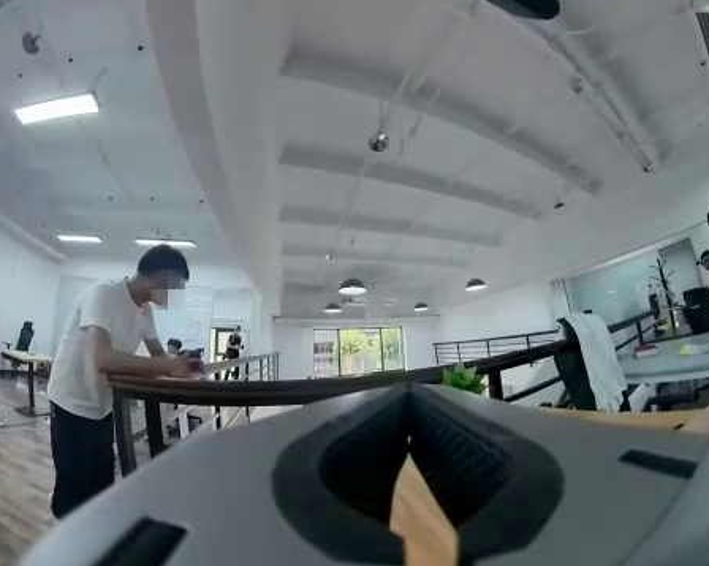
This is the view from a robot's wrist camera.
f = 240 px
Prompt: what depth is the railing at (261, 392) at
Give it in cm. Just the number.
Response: 82.1

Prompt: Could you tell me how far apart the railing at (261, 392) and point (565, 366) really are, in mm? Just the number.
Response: 1395

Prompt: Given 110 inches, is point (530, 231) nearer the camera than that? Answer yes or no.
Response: No.

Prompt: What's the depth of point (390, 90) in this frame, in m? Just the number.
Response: 2.022

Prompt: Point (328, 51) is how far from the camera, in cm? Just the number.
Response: 168.9

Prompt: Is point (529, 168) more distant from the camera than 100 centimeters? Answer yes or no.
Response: Yes.

